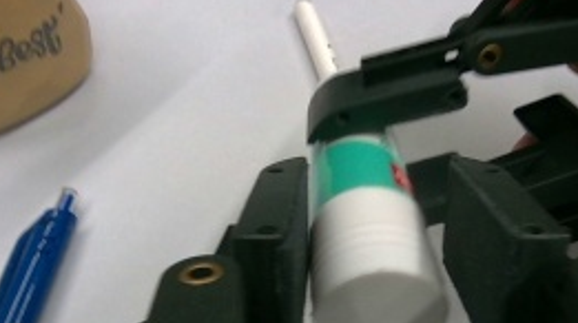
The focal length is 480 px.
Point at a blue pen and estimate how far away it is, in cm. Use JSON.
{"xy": [27, 279], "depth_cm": 14.9}
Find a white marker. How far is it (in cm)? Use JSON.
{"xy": [379, 301], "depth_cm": 7.8}
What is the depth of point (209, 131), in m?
0.21
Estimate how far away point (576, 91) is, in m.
0.29
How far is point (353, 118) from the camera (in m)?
0.12
